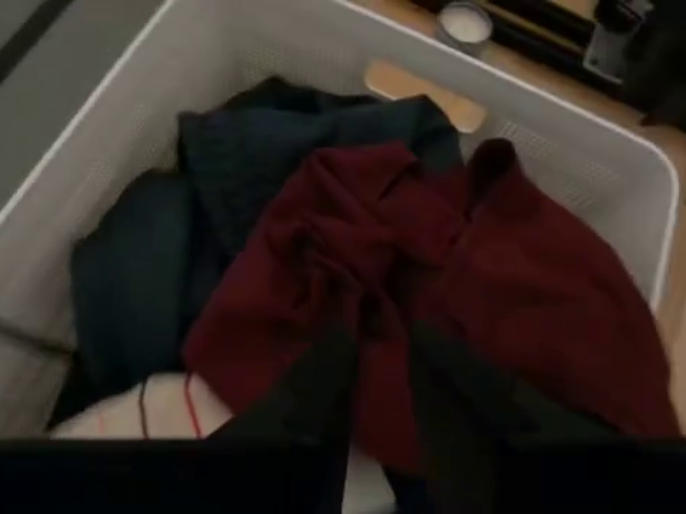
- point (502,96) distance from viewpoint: 27.1 cm.
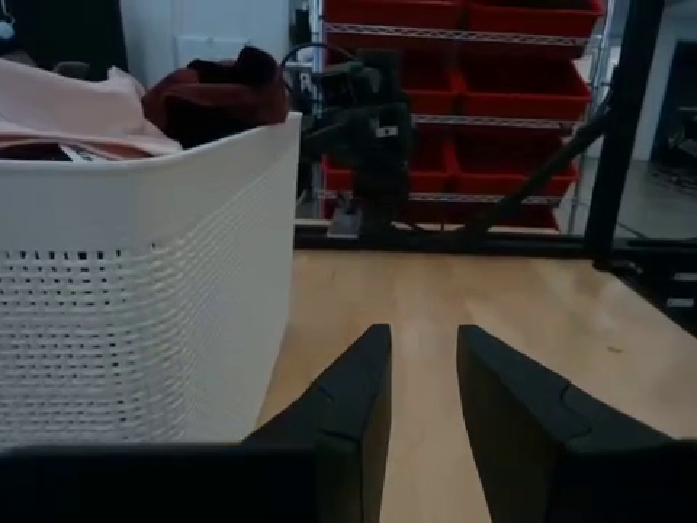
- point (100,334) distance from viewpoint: 15.1 cm.
